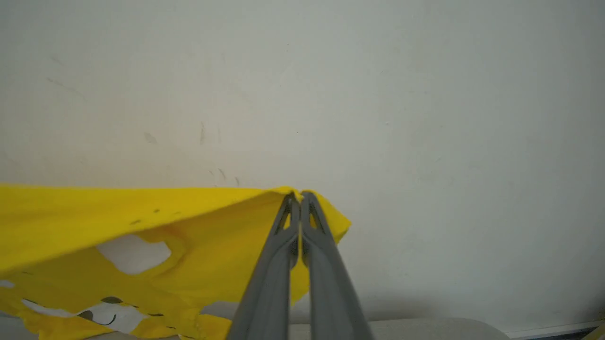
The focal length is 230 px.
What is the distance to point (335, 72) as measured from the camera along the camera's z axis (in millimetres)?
258

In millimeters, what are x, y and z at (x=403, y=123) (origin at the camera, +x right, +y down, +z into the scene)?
(131, -58, 294)

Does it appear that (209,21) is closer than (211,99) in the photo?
Yes

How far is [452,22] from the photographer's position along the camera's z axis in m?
0.243

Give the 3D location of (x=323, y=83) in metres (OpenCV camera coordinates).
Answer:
(0.025, -0.096, 0.262)

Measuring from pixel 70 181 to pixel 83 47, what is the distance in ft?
0.563

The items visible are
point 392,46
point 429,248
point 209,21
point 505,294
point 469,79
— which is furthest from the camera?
point 505,294

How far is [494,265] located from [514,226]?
0.348 feet

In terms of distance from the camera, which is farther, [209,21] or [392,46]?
[392,46]

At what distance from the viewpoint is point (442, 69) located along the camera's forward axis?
266 millimetres

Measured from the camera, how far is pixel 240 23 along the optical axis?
229 millimetres

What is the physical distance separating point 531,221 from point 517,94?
0.268m

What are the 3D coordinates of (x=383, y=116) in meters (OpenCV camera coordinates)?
(0.102, -0.065, 0.287)

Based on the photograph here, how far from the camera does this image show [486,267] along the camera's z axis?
1.509 feet

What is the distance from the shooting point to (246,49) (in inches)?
9.42

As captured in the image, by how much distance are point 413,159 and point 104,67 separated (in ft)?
1.252

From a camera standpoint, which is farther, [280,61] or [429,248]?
[429,248]

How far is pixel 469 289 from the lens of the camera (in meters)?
0.490

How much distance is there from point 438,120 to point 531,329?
2.482 feet

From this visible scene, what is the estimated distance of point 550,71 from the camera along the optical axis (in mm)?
280

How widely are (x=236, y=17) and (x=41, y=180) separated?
0.324 m

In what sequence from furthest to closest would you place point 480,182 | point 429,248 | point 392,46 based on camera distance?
1. point 429,248
2. point 480,182
3. point 392,46

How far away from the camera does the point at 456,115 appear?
0.968 feet
